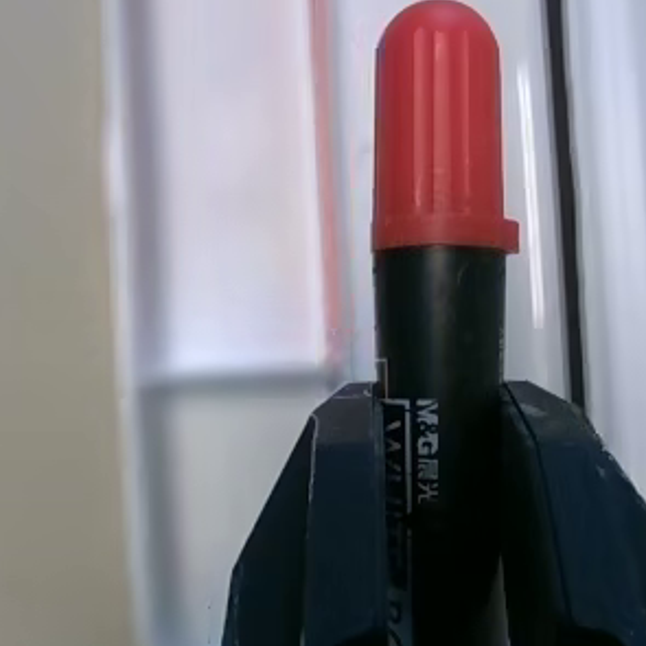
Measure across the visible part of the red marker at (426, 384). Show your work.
Actual span ≈ 1.7 cm
Edge pixels: (379, 384), (500, 384)
Span in the image = 500 - 379 = 121 px
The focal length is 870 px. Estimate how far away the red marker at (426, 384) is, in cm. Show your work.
Distance = focal length × actual span / span in the image = 870 × 1.7 / 121 = 12.2 cm
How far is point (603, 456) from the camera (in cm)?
10.1
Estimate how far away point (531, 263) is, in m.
0.169
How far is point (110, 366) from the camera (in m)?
0.167
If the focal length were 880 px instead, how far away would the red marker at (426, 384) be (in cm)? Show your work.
Distance = focal length × actual span / span in the image = 880 × 1.7 / 121 = 12.4 cm
